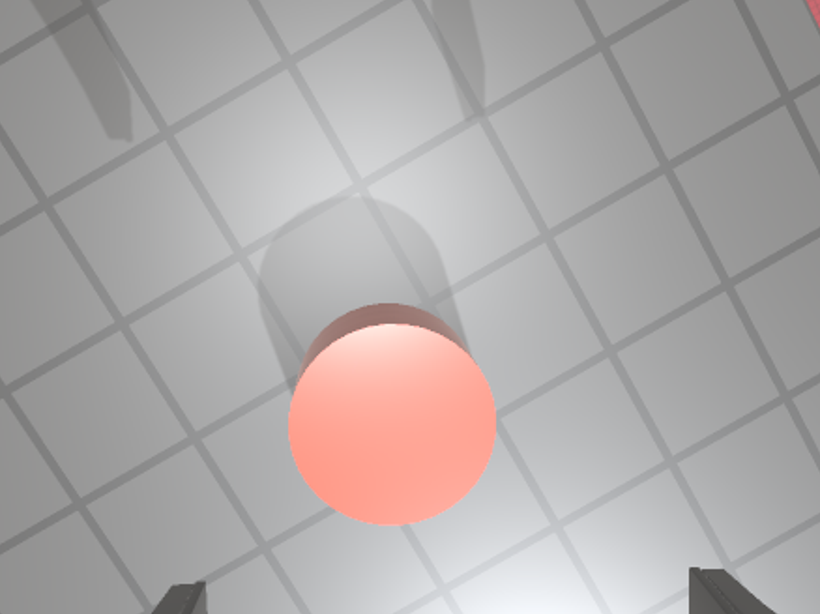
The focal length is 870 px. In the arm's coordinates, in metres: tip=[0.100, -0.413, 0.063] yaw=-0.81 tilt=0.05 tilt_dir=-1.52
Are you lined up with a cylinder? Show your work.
Cylinder: pixel (390, 416)
Where the gripper would land: (420, 477)
Gap right in the picture ≈ -0.007 m
Gap up in the picture ≈ 0.017 m
Picture right, in the arm's axes = (cos(yaw), sin(yaw)) = (cos(-0.81), sin(-0.81)) = (0.689, -0.724)
Picture up, in the arm's axes = (-sin(yaw), cos(yaw)) = (0.724, 0.689)
Move = gap right · picture right + gap up · picture up = -0.007 · (0.689, -0.724) + 0.017 · (0.724, 0.689) = (0.007, 0.017) m
Goal = tip + move = (0.100, -0.413) + (0.007, 0.017) = (0.107, -0.396) m
Distance to move = √(0.007² + 0.017²) = 0.018 m
Lined up (within 0.02 m)? 0.018 < 0.02, so yes
